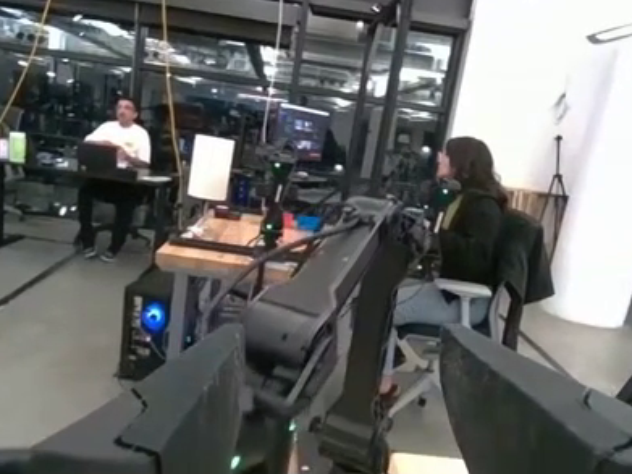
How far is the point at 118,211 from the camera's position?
4.283 meters

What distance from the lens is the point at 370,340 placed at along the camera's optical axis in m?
0.628

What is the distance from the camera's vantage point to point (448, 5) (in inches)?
200.30

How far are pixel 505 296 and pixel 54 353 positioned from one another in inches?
90.00

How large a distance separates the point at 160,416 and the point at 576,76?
5.467 metres

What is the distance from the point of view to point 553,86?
15.867ft

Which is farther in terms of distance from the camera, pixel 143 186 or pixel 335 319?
pixel 143 186

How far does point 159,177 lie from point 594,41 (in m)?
3.706

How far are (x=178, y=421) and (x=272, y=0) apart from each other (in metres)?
5.300

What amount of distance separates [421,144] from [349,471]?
4.909 metres

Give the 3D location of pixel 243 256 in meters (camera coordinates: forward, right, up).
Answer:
(1.941, -0.272, -0.073)

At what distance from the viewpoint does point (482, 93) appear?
495.3 centimetres

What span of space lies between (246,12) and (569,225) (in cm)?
345.6

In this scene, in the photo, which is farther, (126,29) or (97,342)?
(126,29)

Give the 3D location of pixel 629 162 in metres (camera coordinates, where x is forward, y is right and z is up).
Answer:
(4.216, 2.472, 0.585)

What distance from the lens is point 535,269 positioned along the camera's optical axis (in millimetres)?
2512

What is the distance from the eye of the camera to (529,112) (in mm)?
4914

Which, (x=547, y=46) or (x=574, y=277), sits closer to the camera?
(x=574, y=277)

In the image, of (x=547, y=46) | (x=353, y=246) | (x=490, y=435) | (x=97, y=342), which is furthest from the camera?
(x=547, y=46)

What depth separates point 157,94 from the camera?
4897 millimetres

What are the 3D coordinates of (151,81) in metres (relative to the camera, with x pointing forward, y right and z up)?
(4.877, -1.544, 1.449)

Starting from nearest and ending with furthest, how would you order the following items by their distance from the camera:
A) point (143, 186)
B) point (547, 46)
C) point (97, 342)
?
point (97, 342) → point (143, 186) → point (547, 46)

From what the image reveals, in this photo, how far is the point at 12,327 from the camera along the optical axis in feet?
9.473
